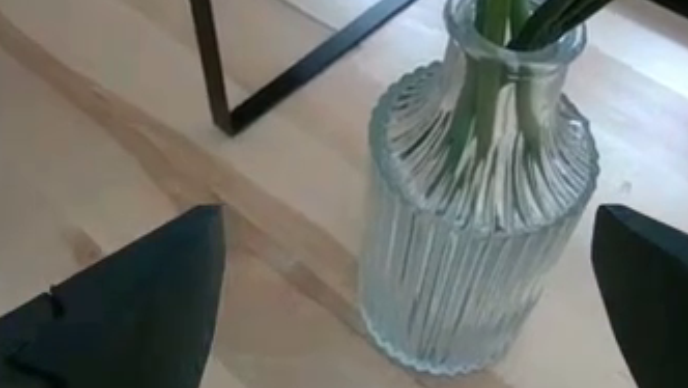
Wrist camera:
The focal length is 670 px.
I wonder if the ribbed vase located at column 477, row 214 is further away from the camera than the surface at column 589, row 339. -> no
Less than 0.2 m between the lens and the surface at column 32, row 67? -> no
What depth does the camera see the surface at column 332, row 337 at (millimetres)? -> 232
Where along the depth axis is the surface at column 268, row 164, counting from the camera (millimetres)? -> 272
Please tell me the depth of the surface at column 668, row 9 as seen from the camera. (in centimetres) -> 32.6
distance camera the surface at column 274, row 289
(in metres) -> 0.242
